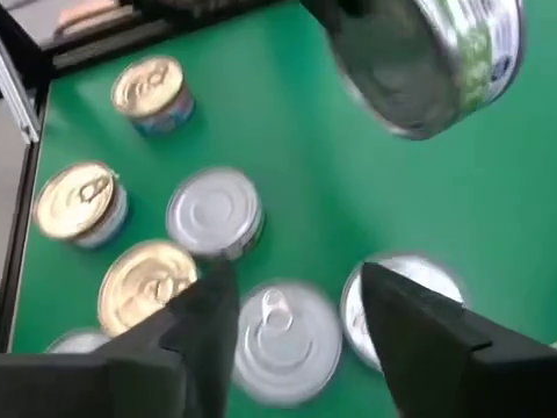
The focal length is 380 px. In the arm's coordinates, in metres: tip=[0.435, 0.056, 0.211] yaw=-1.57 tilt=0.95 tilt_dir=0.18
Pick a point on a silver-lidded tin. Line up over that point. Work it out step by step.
Silver-lidded tin: at (284, 331)
Where the gripper would land: (348, 382)
Error right in the picture ≈ -0.040 m
Error up in the picture ≈ 0.031 m
Picture right, in the arm's axes = (cos(yaw), sin(yaw)) = (cos(-1.57), sin(-1.57)) = (0.001, -1.000)
Picture up, in the arm's axes = (-sin(yaw), cos(yaw)) = (1.000, 0.001)
Move = error right · picture right + error up · picture up = -0.040 · (0.001, -1.000) + 0.031 · (1.000, 0.001) = (0.031, 0.040) m
Goal = tip + move = (0.435, 0.056) + (0.031, 0.040) = (0.466, 0.096) m
Distance to move = √(0.031² + 0.040²) = 0.051 m
Lined up to begin with (within 0.02 m)? 0.051 ≥ 0.02, so no
